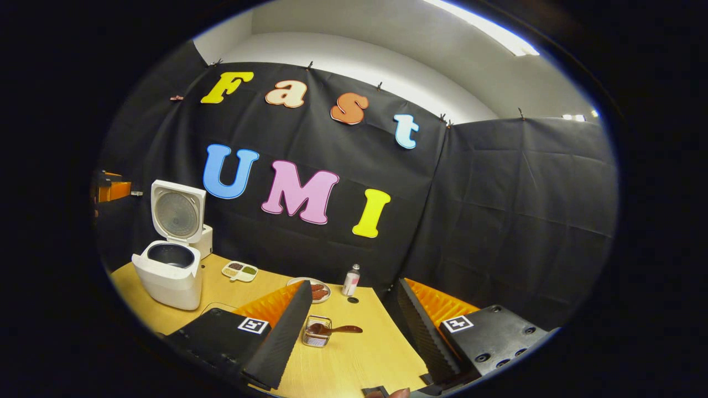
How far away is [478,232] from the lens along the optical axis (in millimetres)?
767

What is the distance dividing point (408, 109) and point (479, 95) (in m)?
1.671

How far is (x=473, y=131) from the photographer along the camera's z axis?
0.997 m

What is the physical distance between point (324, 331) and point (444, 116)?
6.078ft

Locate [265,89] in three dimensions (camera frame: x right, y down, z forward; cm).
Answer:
(-55.7, -79.5, 78.2)

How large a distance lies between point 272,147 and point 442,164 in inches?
44.58

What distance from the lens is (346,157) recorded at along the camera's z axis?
995 mm

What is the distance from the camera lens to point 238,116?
755 mm

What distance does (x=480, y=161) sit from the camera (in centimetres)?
89.0

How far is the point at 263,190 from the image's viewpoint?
0.860 meters

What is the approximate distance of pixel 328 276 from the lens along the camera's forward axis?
968mm

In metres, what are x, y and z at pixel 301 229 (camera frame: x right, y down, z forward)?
(-0.289, 0.165, 0.921)

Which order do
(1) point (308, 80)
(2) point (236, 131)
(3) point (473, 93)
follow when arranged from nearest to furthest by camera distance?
(2) point (236, 131)
(1) point (308, 80)
(3) point (473, 93)

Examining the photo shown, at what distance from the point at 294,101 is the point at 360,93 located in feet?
1.503

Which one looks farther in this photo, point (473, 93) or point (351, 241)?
point (473, 93)

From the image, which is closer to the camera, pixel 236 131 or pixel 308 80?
pixel 236 131

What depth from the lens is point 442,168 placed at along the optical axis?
1.161 metres

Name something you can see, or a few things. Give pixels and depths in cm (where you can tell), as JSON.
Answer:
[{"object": "table", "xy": [354, 359]}, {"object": "wire chopstick holder", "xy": [316, 333]}, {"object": "cooker", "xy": [168, 276]}, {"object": "small bottle", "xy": [350, 280], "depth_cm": 73.0}]
